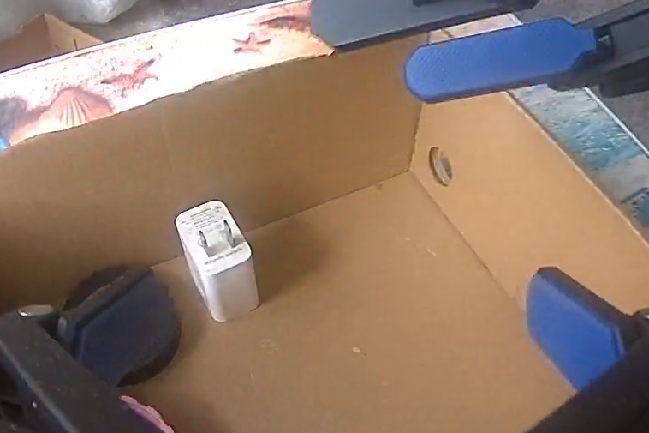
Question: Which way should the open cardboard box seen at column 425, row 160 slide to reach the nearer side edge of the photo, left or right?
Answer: Right.

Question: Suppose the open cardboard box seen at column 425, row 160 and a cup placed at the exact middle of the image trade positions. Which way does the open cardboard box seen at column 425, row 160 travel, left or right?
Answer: Left.

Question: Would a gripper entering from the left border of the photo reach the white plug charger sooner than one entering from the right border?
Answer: Yes.

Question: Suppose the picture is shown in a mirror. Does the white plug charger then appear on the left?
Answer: No.

